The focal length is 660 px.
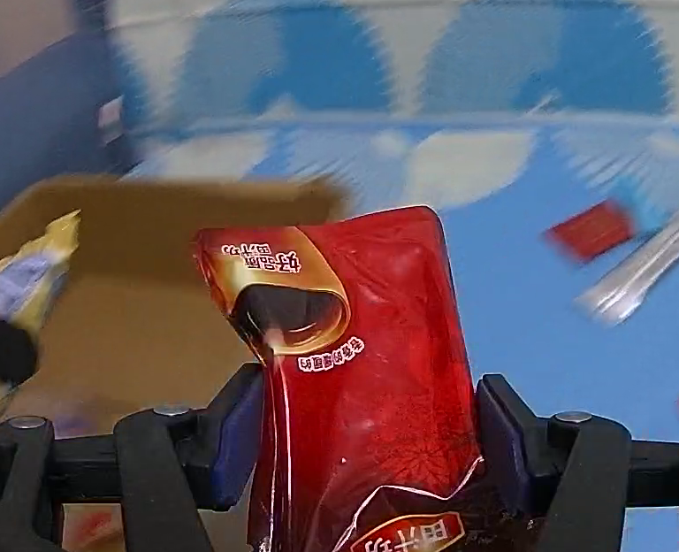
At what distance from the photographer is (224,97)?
2.469 feet

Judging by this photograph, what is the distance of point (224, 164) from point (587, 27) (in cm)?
42.7

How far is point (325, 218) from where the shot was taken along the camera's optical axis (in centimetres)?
44.5

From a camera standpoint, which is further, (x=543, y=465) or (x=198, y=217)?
(x=198, y=217)

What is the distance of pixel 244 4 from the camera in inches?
27.22

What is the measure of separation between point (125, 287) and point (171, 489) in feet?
1.634

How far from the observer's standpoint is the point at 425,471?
0.128 metres

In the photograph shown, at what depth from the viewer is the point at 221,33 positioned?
2.340 ft

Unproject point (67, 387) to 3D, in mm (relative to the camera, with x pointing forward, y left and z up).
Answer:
(462, 203, -85)

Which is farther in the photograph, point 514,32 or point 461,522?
point 514,32

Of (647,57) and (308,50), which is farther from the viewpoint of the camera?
(308,50)

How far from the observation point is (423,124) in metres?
0.708

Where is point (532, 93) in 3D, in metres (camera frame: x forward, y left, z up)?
(0.659, -0.203, 0.191)

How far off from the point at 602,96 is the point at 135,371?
1.719ft

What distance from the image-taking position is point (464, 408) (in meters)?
0.137

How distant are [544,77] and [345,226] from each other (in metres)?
0.557

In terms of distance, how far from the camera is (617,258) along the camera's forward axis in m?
0.503

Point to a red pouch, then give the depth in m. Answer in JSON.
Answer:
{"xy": [364, 387], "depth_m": 0.141}
